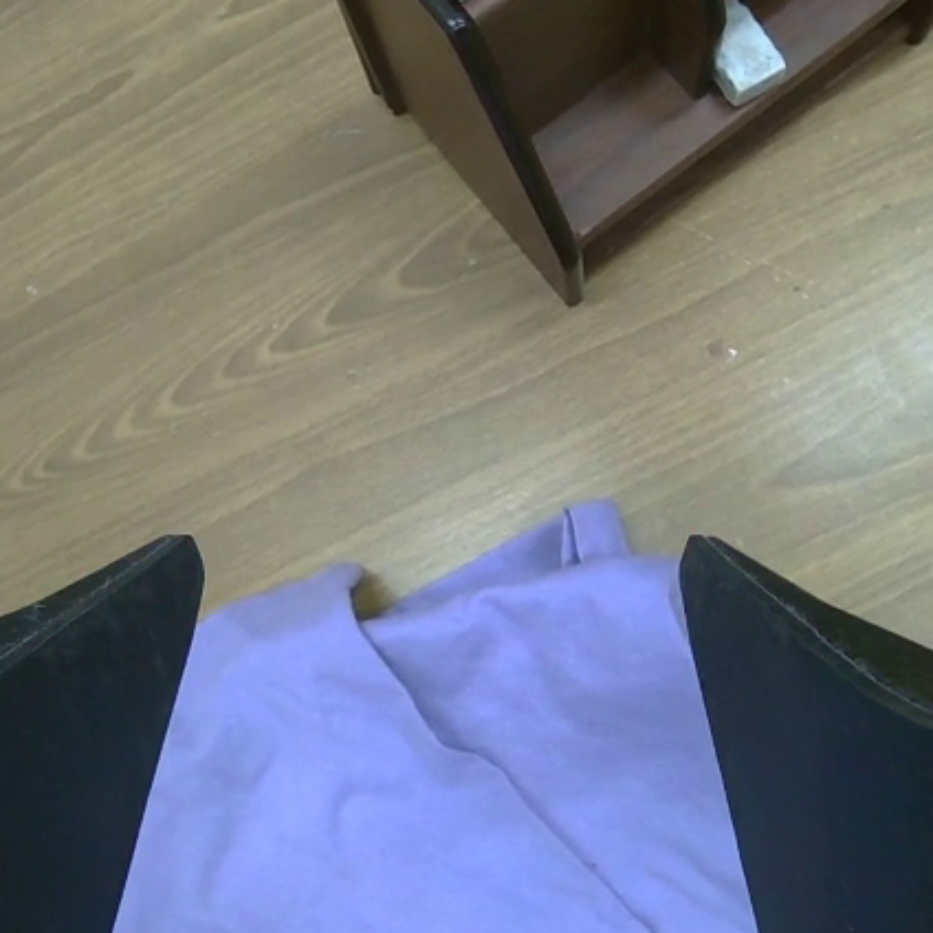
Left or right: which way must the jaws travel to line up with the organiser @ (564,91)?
Right.

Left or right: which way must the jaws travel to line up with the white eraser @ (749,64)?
Right.

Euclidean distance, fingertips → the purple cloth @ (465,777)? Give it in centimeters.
Roughly 19.2 cm.

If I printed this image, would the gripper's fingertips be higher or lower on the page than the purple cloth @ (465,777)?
Higher.

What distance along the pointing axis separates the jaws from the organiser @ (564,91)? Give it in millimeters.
Roughly 217 mm.

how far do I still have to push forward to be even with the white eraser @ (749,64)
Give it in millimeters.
Roughly 216 mm.

